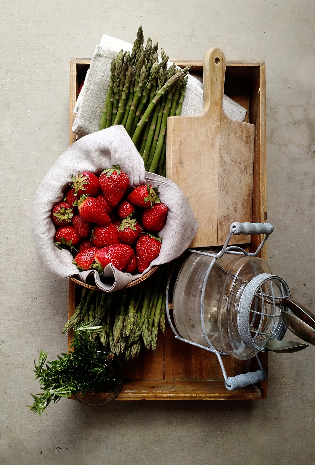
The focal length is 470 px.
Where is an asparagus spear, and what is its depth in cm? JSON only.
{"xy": [161, 133], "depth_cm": 70.1}
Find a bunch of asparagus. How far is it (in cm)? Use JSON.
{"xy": [144, 98], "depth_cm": 69.7}
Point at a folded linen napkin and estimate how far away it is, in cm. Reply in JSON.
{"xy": [101, 86], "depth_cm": 69.9}
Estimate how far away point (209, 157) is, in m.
0.70
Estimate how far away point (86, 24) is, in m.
0.81
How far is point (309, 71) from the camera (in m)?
0.82
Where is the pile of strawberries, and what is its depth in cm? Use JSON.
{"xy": [110, 221], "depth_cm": 64.7}
